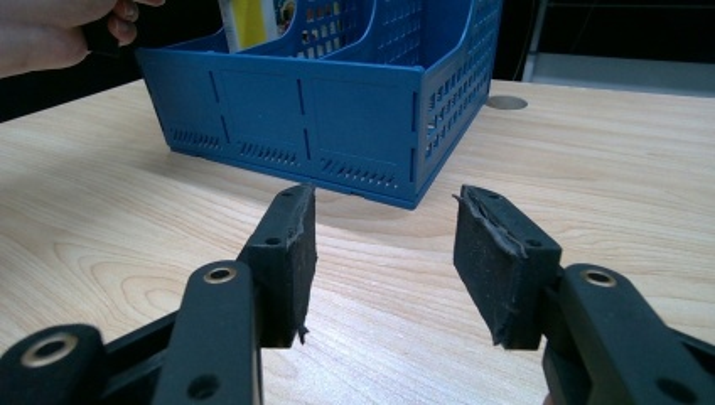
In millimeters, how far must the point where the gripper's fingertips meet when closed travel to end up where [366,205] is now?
151

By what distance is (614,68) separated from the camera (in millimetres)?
1555

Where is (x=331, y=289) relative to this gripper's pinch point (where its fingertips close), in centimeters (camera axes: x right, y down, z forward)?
(-2.3, 4.1, 8.7)

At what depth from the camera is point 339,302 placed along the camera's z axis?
0.626 feet

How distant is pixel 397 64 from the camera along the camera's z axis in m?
0.382

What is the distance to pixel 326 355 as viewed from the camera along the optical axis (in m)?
0.166

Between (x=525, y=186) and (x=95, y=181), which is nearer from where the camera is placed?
(x=525, y=186)

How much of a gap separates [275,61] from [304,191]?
172 millimetres

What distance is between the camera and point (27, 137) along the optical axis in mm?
404

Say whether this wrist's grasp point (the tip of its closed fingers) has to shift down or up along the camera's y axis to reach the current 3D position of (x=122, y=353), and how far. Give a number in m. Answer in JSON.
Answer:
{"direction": "down", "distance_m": 0.020}

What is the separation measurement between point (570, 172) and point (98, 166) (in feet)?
1.346

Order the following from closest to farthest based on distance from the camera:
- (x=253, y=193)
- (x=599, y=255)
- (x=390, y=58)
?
1. (x=599, y=255)
2. (x=253, y=193)
3. (x=390, y=58)

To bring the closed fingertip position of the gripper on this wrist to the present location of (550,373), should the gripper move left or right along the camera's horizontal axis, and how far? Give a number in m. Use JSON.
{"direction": "right", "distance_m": 0.027}

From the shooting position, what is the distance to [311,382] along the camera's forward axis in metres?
0.156

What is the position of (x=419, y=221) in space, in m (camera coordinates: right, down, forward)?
(0.041, 0.013, 0.244)

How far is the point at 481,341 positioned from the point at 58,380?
159 mm

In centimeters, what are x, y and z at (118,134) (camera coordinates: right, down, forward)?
(-26.1, -7.5, 40.0)

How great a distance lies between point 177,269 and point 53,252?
0.093 meters

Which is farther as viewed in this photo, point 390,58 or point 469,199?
point 390,58

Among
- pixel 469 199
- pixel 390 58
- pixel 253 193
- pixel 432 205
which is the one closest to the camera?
pixel 469 199

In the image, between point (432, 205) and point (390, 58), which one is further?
point (390, 58)

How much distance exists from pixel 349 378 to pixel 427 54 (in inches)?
15.15

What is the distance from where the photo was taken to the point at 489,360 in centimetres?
16.0

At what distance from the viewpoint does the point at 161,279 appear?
211mm

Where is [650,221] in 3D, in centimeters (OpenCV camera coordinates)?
(18.7, 1.3, 23.2)

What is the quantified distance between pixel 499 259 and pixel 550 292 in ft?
0.038

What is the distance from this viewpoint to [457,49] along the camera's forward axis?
26.4cm
